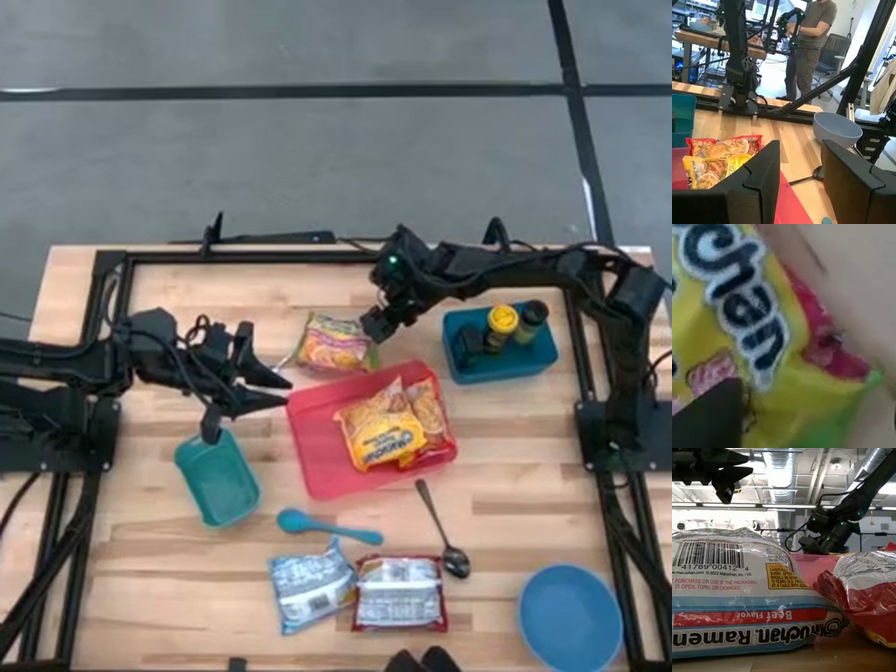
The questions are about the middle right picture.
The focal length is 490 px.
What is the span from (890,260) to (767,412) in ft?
0.17

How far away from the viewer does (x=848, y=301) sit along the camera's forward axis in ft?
0.45

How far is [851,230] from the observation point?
0.14m

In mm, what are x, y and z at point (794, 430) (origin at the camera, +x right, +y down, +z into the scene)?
(2, 23, 118)

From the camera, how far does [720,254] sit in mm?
114

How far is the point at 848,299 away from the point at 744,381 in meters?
0.04

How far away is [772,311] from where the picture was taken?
113 mm

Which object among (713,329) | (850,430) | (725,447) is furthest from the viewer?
(850,430)

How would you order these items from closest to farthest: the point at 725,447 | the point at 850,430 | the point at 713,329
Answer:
the point at 725,447 → the point at 713,329 → the point at 850,430

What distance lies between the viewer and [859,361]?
126mm

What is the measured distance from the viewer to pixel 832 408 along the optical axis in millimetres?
119

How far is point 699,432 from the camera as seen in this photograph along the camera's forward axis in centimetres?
7.8

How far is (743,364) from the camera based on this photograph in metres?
0.11

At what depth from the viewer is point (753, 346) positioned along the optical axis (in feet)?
0.37

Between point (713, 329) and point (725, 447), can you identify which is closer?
point (725, 447)

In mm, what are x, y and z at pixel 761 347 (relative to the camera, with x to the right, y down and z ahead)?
(-5, 3, 112)

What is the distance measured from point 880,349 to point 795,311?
0.03 metres

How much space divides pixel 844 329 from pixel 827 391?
2.8 centimetres

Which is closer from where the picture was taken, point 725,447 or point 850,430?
point 725,447

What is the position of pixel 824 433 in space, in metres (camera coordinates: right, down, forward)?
(0.010, 0.025, 0.126)

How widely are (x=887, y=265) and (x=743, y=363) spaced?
0.05 meters
